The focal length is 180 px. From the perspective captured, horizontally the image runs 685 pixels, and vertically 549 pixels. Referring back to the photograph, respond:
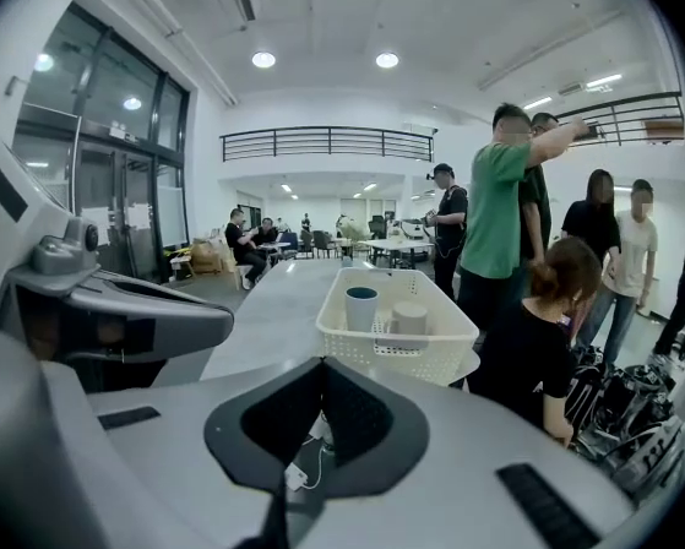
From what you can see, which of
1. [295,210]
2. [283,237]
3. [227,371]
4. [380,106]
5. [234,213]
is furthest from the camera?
[295,210]

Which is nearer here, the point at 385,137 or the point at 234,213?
the point at 234,213

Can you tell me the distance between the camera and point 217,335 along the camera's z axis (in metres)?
0.104

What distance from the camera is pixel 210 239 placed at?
11.249 ft

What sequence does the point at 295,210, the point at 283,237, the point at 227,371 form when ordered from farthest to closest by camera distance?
the point at 295,210, the point at 283,237, the point at 227,371

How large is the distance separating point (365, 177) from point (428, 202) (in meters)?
2.034

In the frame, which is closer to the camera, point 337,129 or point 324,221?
point 337,129

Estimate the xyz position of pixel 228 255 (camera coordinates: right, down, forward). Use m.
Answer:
(-2.471, -0.405, 3.591)

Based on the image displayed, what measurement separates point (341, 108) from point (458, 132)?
2.960 m

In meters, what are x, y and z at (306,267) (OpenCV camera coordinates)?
(-0.219, -0.041, 1.129)

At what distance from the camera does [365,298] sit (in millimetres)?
462

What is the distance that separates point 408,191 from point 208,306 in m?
5.311

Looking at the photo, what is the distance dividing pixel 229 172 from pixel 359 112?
3851mm

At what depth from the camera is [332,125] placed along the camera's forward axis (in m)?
3.997

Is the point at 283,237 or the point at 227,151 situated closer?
the point at 283,237

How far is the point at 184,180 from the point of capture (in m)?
3.070

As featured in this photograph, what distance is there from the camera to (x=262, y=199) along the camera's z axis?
5.584m

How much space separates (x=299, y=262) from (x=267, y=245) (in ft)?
6.107

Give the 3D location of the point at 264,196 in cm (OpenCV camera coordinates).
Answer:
(-258.1, -259.1, 553.8)

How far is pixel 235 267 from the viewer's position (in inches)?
103.56

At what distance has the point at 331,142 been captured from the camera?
4.146 meters

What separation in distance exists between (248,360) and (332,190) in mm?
5863

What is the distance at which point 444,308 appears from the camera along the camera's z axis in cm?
36.7
